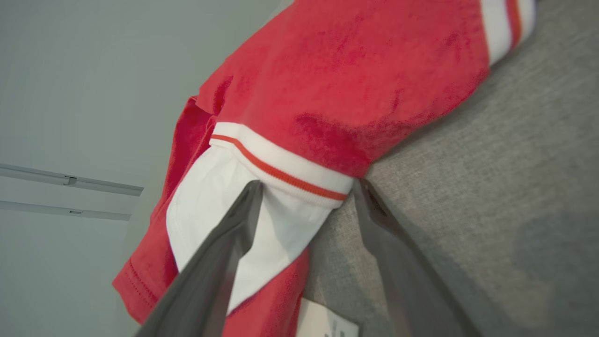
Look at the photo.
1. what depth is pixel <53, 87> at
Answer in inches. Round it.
~18 inches
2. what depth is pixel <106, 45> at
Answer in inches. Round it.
~16 inches
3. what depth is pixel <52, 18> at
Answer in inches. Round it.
~14 inches
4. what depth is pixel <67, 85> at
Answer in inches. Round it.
~18 inches
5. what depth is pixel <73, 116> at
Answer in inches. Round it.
~21 inches
